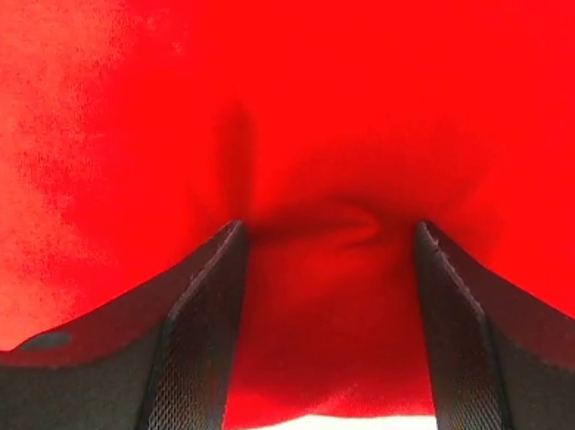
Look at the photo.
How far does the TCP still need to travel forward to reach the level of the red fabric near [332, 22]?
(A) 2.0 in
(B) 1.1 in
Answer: B
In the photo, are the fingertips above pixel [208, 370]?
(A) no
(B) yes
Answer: B
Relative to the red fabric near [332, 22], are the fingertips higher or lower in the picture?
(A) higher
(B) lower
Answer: B
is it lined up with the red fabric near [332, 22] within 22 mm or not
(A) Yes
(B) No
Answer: B
